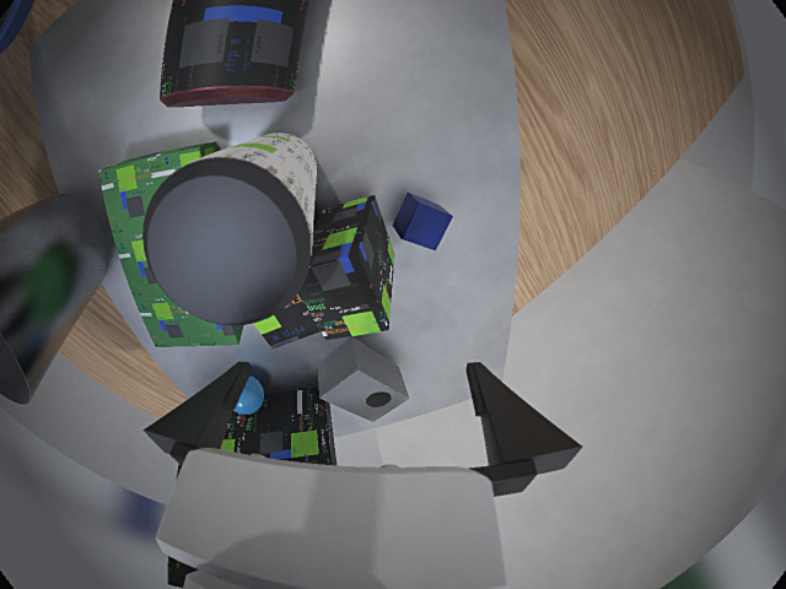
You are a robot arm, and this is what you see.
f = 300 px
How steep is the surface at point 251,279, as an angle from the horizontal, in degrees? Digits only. 0
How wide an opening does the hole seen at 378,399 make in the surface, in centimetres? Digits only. 2.4
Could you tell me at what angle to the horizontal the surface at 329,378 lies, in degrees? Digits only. 90
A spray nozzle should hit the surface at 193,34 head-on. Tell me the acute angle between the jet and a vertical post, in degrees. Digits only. 13
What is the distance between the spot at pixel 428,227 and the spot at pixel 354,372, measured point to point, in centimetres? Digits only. 12.9
